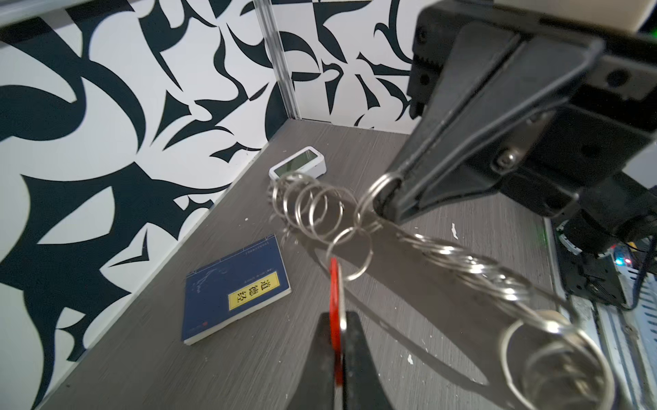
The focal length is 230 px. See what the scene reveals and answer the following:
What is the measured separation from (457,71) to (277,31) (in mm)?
755

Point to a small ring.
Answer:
[382, 190]

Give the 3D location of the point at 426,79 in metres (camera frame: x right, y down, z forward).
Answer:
(0.054, -0.066, 0.138)

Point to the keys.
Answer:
[334,280]

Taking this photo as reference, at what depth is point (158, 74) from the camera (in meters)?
0.46

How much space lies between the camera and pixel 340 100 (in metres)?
0.75

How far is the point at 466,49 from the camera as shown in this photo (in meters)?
0.09

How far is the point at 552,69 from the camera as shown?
77 mm

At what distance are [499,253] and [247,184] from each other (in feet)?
1.94

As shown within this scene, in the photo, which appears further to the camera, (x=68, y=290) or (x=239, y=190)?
(x=239, y=190)

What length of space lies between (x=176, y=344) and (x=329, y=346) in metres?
0.46

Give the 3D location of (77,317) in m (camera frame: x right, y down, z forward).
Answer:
(-0.461, 0.203, 0.408)

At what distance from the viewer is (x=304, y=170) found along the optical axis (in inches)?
21.94

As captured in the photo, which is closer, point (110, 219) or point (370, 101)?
point (110, 219)

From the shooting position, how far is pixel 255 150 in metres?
0.73

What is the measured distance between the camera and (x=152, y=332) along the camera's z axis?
16.11 inches

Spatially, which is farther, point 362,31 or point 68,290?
point 362,31

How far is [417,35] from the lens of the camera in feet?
0.38

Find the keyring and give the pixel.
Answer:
(476,272)

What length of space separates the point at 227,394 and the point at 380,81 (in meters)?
0.73
